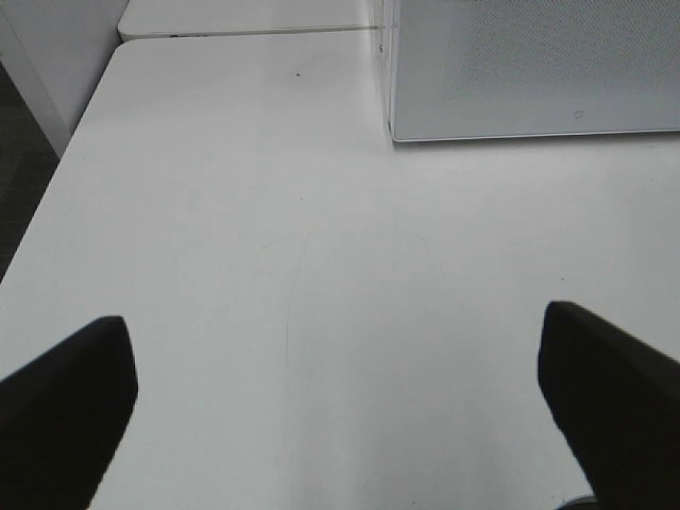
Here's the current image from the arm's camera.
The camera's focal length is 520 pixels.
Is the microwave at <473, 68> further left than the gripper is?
No
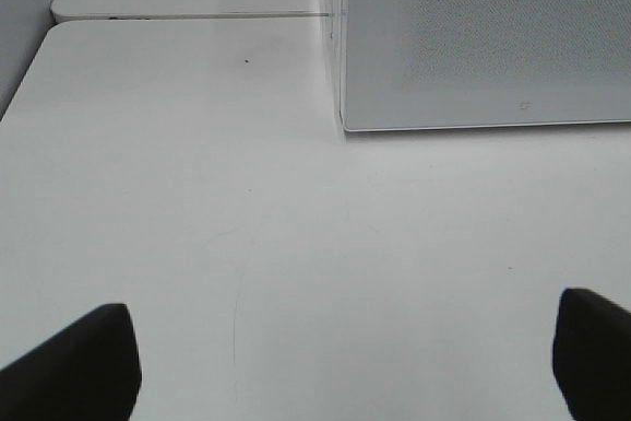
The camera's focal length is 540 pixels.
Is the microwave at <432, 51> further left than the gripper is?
No
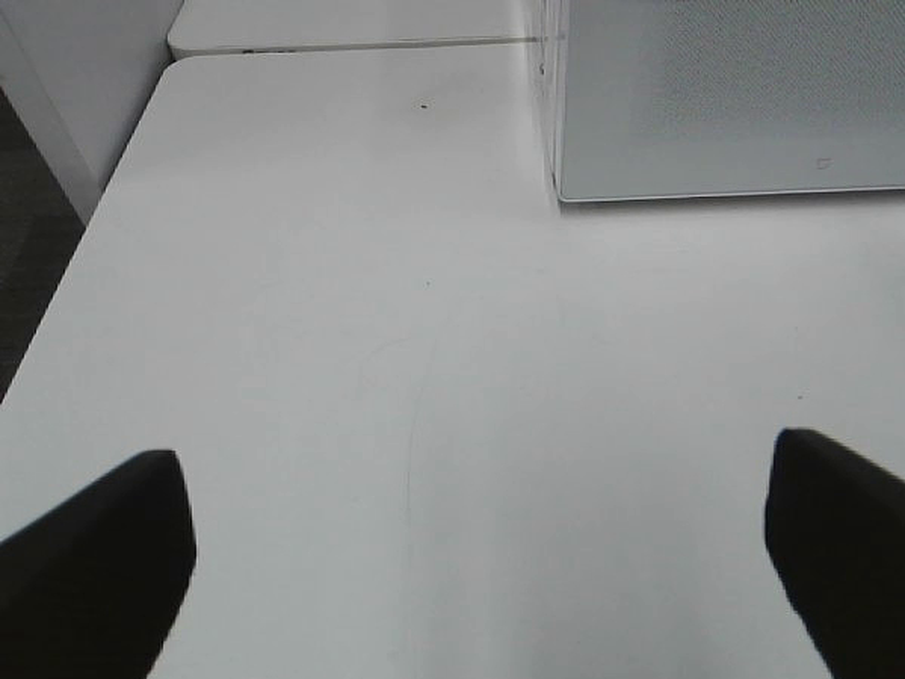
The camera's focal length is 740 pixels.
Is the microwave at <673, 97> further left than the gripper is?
No
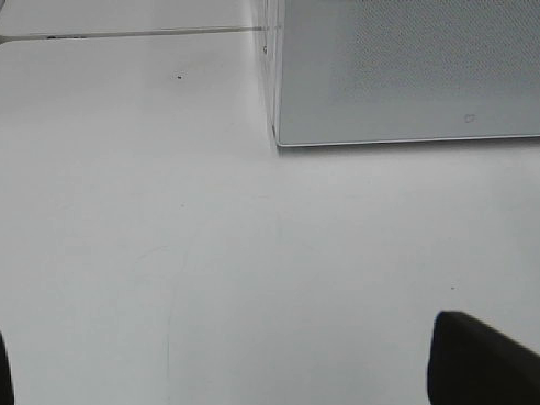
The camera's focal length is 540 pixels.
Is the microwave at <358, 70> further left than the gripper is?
No
